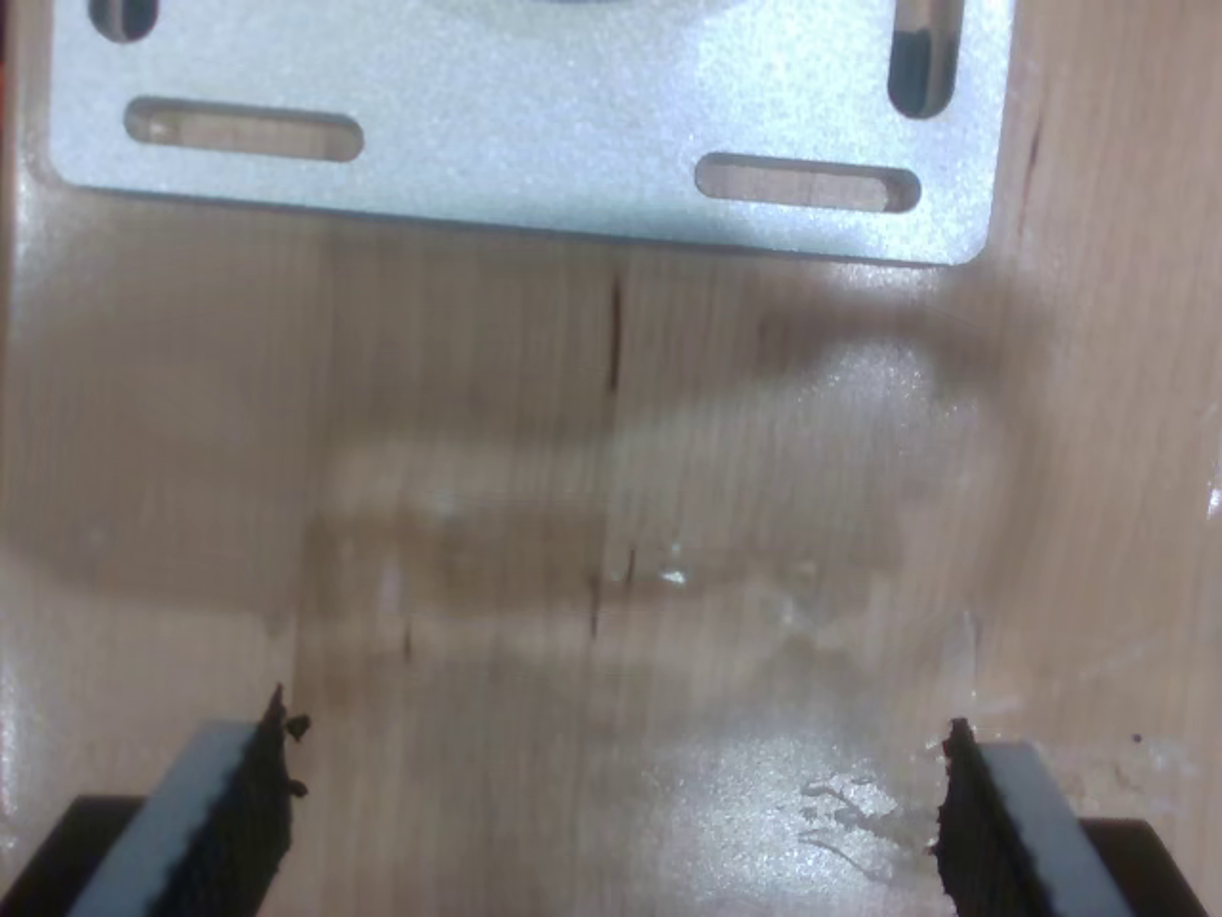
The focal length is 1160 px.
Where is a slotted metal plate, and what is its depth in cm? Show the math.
Pixel: (533, 115)
Endpoints: (41, 132), (999, 132)
Size in the image = 999 - 41 = 958 px
True size ~ 13.5 cm
Distance from the camera = focal length * true size / size in the image = 1160 * 13.5 / 958 = 16.3 cm
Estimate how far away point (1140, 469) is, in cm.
18.1
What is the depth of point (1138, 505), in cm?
18.2
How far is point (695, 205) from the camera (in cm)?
16.8
